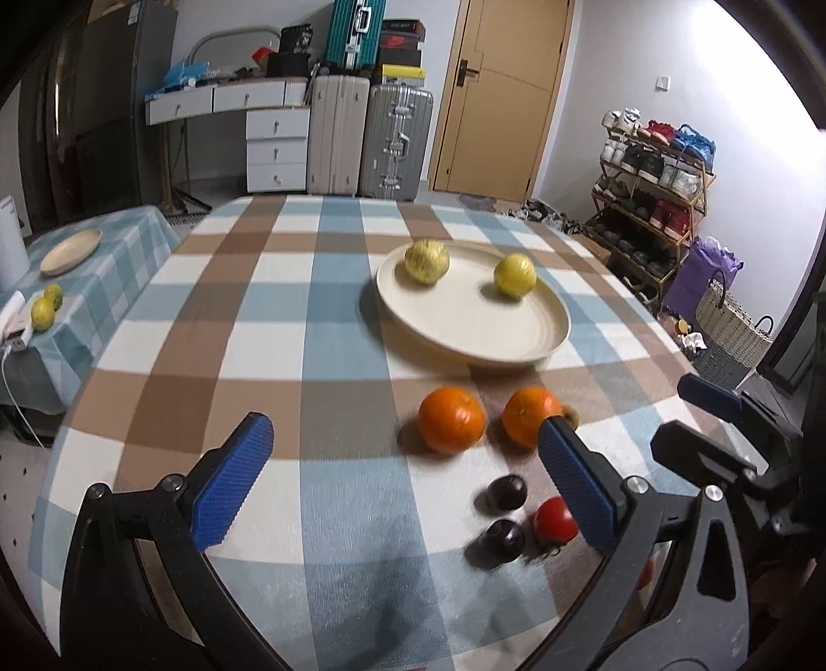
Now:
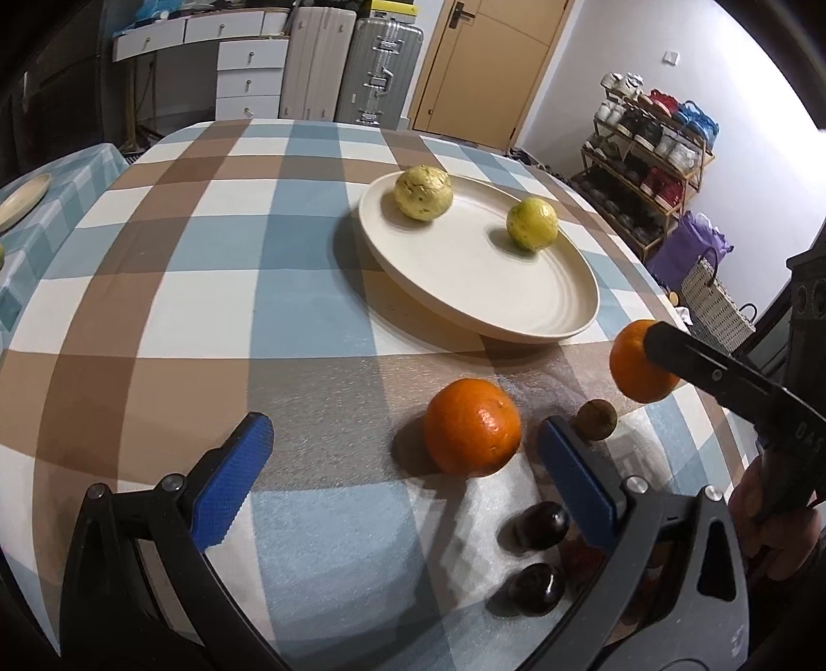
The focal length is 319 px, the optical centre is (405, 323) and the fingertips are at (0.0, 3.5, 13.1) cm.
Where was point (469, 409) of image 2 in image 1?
[446, 405]
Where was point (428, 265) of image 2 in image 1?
[429, 315]
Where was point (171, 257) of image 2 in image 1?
[238, 311]
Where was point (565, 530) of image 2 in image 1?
[523, 494]
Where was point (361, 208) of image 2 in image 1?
[378, 276]
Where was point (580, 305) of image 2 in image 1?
[555, 338]
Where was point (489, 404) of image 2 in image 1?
[460, 402]
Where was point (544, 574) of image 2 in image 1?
[506, 526]
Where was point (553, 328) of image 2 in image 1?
[529, 357]
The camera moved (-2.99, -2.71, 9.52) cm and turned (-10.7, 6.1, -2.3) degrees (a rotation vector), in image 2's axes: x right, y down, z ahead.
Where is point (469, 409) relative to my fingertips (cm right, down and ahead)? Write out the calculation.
Match in image 1: (446, 405)
Lens distortion: small
With the camera's turn undone = (446, 405) rotated by (10.7, -6.1, 2.3) degrees = (409, 344)
Parallax in y = 344 - 409 = -65 px
Pixels from centre = 344 - 323 = 21 px
Depth = (focal length * move down - pixels from centre * move ahead) / parallax = (319 * (-2.71) - 21 * 9.52) / (-65) = (-864.49 - 199.92) / (-65) = -1064.41 / (-65) = 16.4 cm
Right of the camera ≈ 3.4 cm
Down from the camera ≈ 4.5 cm
From the fingertips = (right, down, depth) - fingertips = (3.4, 4.5, 16.4) - (0.0, 3.5, 13.1) = (3.4, 1.0, 3.3) cm
If I closed now, would that point be between the fingertips? no
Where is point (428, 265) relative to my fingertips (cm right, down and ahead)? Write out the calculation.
Match in image 1: (429, 315)
Lens distortion: small
With the camera's turn undone = (429, 315) rotated by (10.7, -6.1, 2.3) degrees = (397, 255)
Parallax in x = 397 - 428 = -31 px
Pixels from centre = 397 - 405 = -8 px
Depth = (focal length * move right - pixels from centre * move ahead) / parallax = (319 * (-2.99) - (-8) * 9.52) / (-31) = (-953.81 - (-76.16)) / (-31) = -877.65 / (-31) = 28.3 cm
Right of the camera ≈ 2.1 cm
Down from the camera ≈ -5.3 cm
From the fingertips = (right, down, depth) - fingertips = (2.1, -5.3, 28.3) - (0.0, 3.5, 13.1) = (2.1, -8.8, 15.2) cm
If I closed now, would that point be between the fingertips? no
